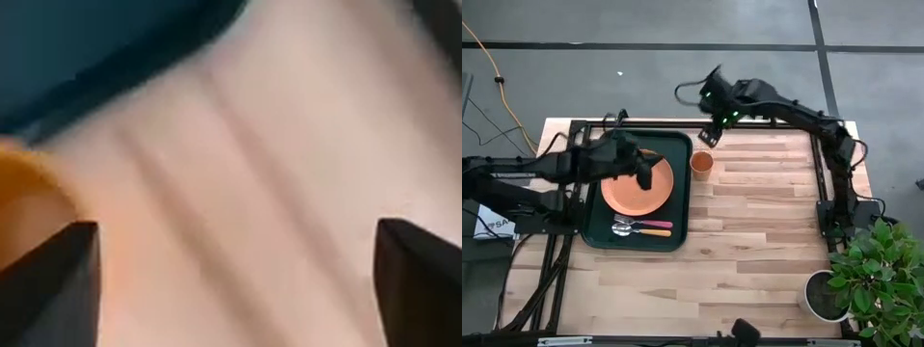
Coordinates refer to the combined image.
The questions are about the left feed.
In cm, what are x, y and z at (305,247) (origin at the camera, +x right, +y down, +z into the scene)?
(3.2, 3.2, 31.9)

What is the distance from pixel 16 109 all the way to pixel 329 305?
160 millimetres

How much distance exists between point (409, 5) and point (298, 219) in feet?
0.353

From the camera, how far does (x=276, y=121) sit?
320 millimetres

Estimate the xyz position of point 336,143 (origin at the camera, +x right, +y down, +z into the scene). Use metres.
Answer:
(0.046, -0.014, 0.322)

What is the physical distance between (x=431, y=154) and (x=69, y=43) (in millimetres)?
167

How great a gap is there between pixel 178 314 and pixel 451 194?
0.131 metres

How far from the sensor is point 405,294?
9.7cm

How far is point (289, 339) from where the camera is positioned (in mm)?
318

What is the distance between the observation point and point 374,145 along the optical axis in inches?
12.74

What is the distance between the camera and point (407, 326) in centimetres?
9.7

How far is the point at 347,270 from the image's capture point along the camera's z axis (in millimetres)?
321

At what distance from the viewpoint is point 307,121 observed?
32.1 centimetres

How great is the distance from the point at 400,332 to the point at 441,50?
0.248m

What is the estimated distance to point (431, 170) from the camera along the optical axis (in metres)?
0.326

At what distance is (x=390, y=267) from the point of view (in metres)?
0.103

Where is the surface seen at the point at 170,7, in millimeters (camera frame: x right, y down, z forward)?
(-27, -73, 312)

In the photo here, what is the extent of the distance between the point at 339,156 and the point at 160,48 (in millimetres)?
92
